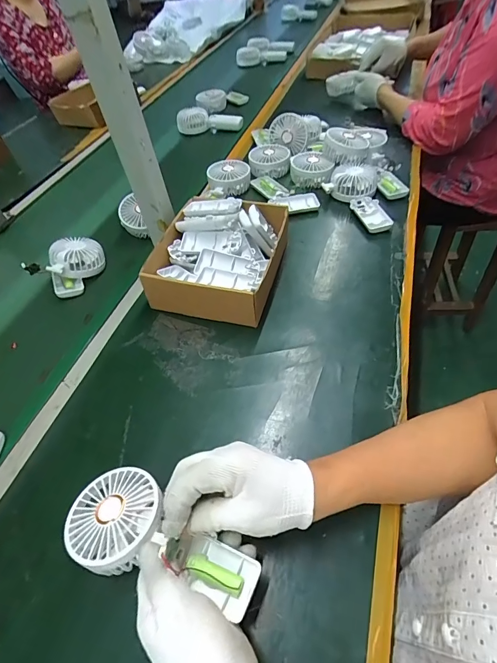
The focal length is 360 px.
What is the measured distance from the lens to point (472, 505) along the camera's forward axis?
0.896ft

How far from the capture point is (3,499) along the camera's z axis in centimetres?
38.9

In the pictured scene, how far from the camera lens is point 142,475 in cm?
36.1

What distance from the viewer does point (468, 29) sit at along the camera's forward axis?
0.740 m

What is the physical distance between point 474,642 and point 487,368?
133.0 cm

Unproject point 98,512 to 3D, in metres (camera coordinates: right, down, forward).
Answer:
(-0.138, 0.166, 0.335)

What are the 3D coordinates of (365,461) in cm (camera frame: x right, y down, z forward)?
(11.0, 12.2, 34.2)

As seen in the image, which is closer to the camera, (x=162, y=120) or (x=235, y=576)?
(x=235, y=576)

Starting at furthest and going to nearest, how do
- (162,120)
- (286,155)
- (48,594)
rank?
(162,120) → (286,155) → (48,594)

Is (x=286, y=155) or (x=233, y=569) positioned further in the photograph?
(x=286, y=155)

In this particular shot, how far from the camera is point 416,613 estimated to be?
326 mm

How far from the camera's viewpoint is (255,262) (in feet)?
1.784

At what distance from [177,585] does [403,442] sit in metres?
0.239

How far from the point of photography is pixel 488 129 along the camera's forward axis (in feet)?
2.538

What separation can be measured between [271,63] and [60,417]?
140.2cm

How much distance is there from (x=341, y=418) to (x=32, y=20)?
1.647 m

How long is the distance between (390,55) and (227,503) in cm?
121.9

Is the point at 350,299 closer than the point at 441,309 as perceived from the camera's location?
Yes

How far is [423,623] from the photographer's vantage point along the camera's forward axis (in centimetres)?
30.1

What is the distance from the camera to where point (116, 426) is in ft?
1.450

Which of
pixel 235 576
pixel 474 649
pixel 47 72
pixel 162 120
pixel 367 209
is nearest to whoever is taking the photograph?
pixel 474 649

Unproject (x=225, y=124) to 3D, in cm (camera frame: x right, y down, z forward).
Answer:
(-6.0, -53.4, 93.9)

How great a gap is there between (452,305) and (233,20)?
1.520m
